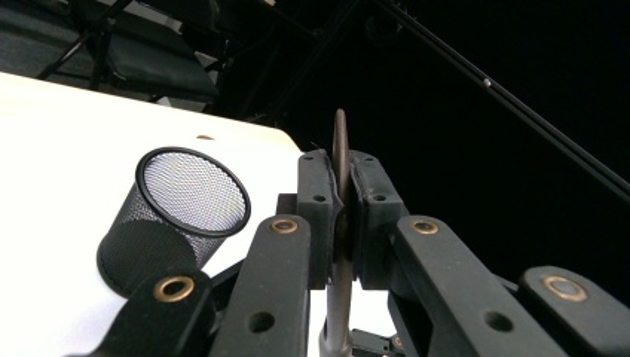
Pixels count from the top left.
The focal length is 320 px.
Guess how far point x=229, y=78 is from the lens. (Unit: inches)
57.9 in.
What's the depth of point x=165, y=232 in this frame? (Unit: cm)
21.9 cm.
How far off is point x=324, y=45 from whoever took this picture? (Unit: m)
1.332 m.
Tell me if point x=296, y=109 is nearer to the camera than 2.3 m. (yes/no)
Yes.
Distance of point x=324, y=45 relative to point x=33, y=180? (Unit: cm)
122.7 cm.
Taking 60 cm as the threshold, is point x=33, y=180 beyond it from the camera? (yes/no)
No.
